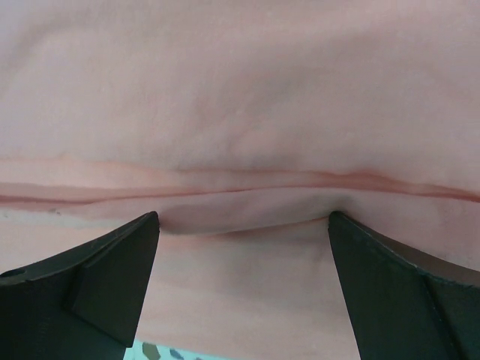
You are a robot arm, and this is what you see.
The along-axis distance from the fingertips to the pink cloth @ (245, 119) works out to 3.7 centimetres.
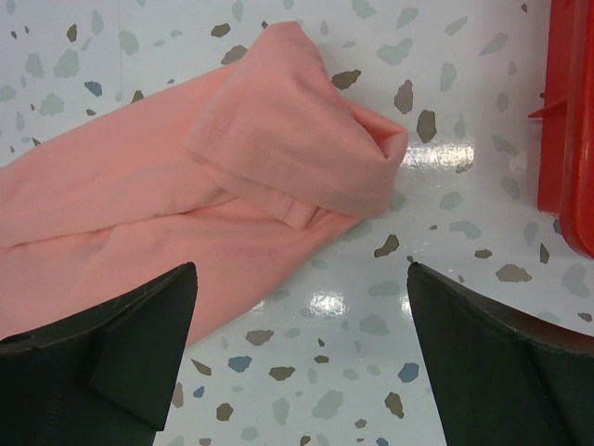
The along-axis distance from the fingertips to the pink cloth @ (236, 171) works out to 8.8 centimetres.
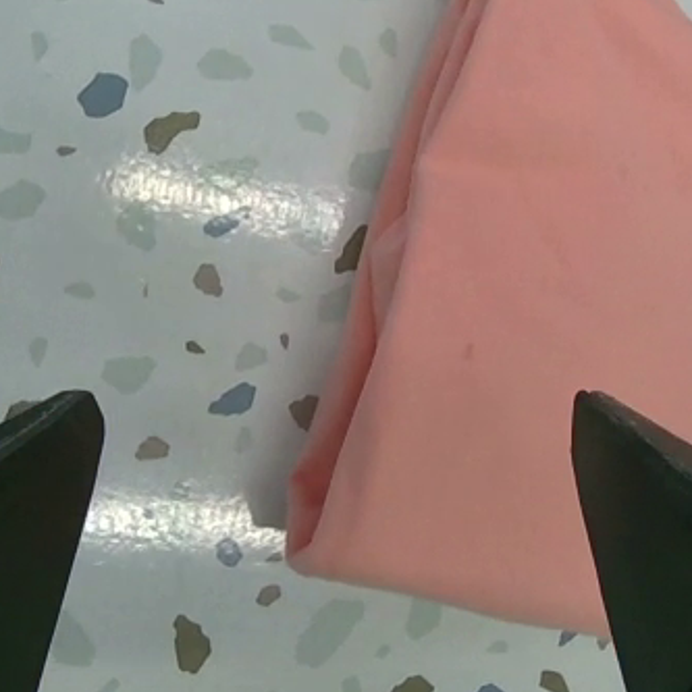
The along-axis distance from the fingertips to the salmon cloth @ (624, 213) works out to 12.9 centimetres.
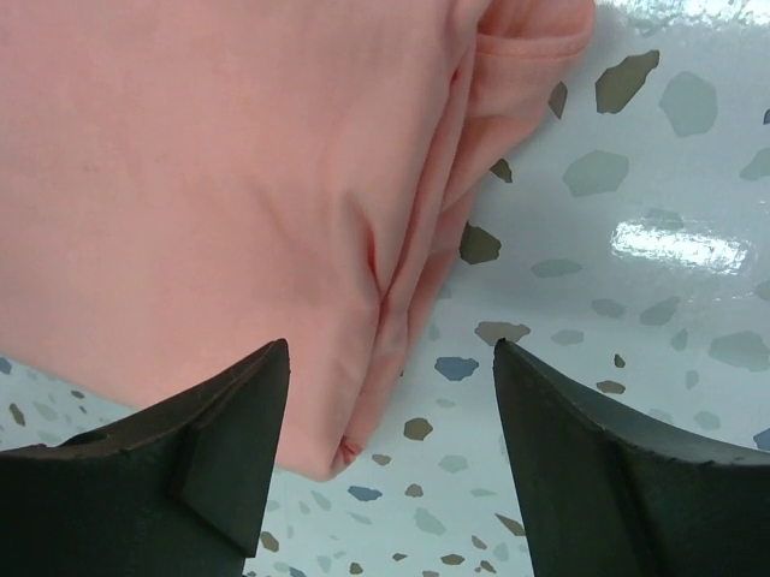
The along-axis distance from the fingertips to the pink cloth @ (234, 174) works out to 6.0 centimetres.
